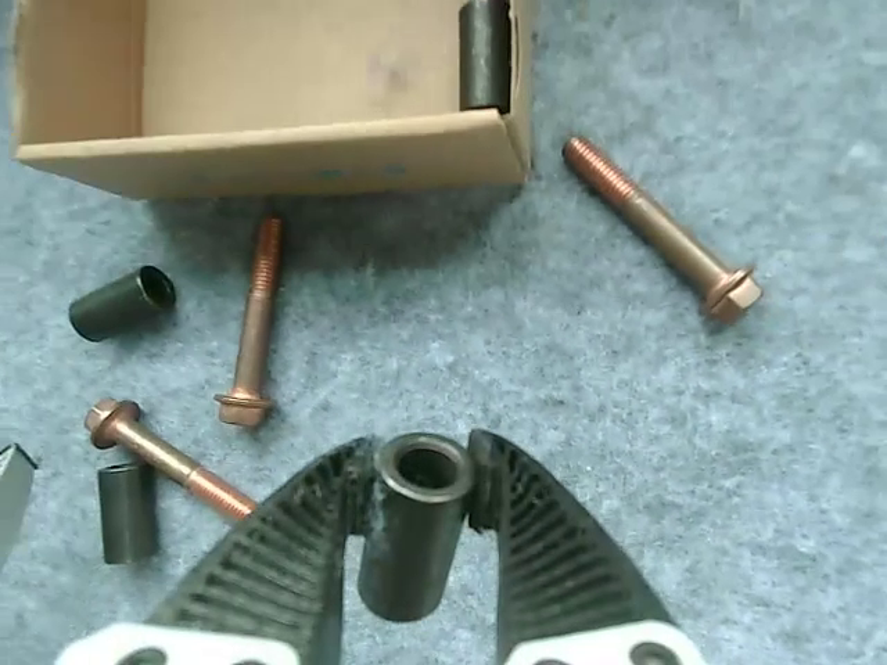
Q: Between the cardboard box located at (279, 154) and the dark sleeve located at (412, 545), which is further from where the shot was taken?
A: The cardboard box
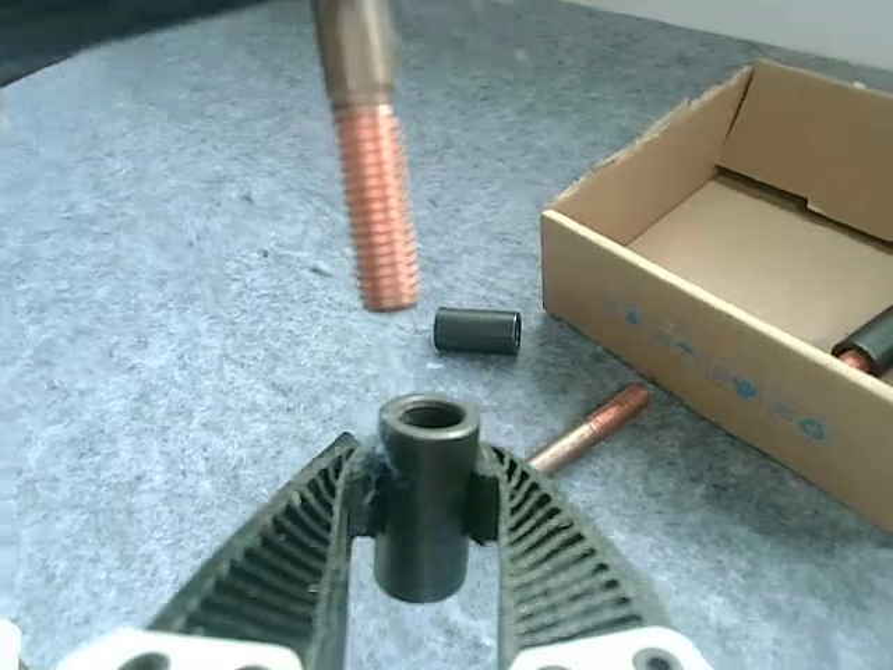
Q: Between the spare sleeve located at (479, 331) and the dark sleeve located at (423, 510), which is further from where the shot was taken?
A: The spare sleeve
